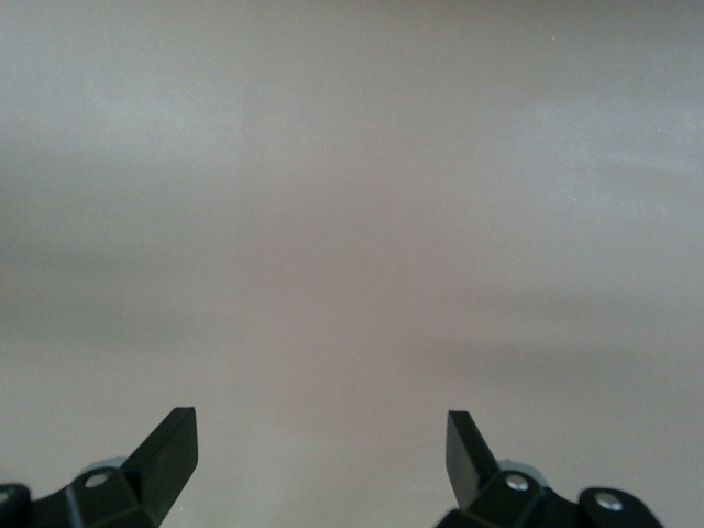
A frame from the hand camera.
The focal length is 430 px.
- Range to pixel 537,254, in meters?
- Approximately 0.543 m
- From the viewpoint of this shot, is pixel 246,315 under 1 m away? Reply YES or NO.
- YES
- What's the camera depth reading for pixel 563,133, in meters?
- Approximately 0.518 m
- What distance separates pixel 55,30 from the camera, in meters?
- Approximately 0.513 m
